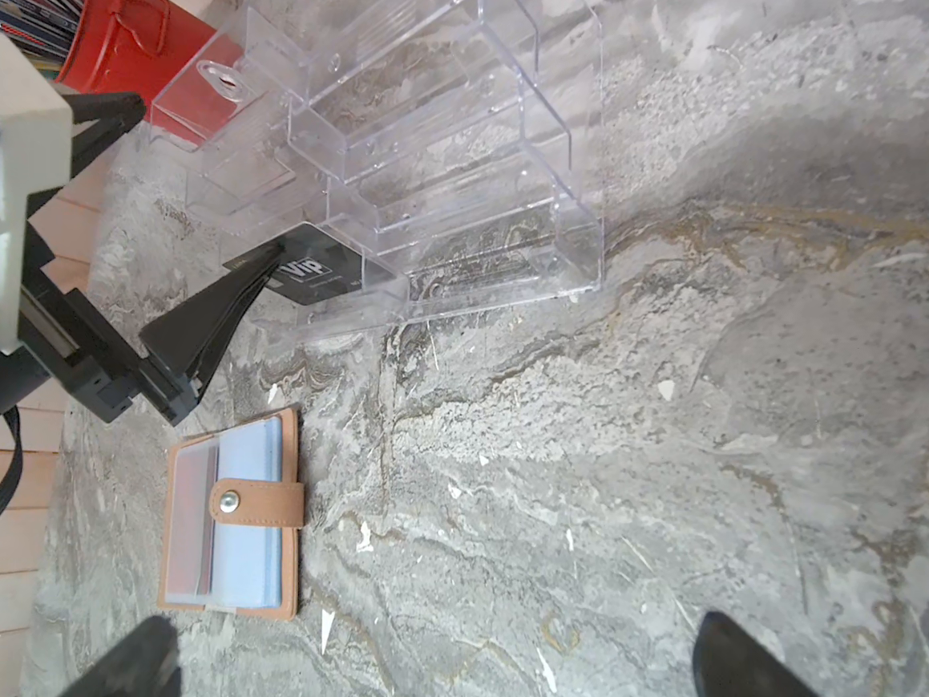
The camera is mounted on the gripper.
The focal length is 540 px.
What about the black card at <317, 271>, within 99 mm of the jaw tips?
no
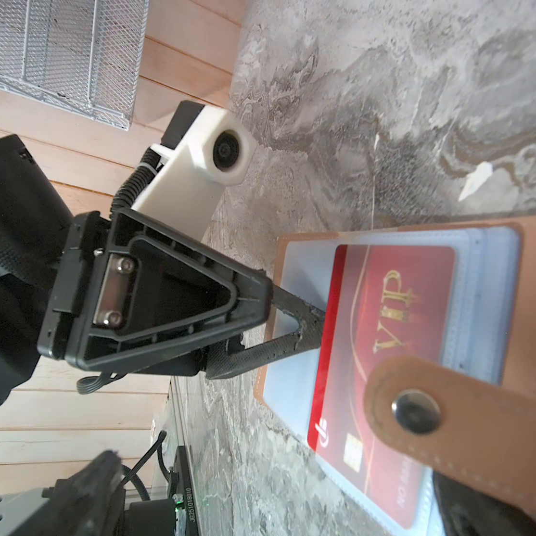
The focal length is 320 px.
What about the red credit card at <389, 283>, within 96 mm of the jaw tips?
yes
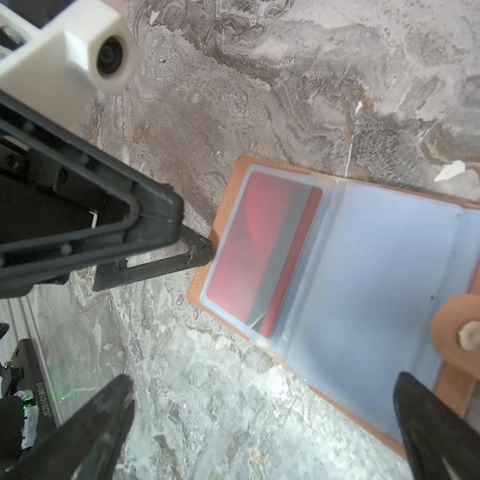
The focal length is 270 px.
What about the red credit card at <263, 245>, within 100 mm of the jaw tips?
yes
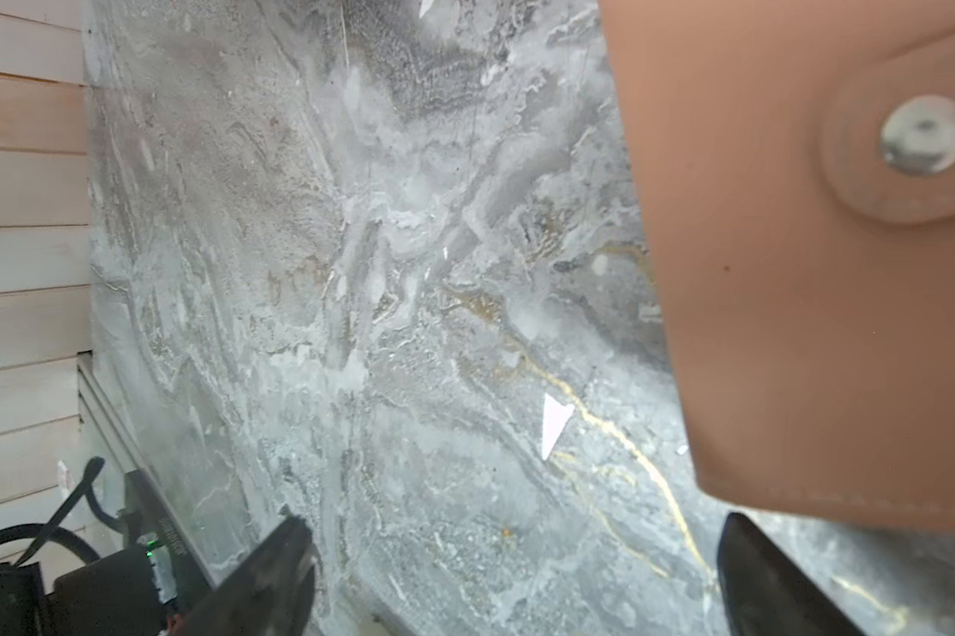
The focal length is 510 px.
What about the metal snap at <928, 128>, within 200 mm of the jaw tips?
yes
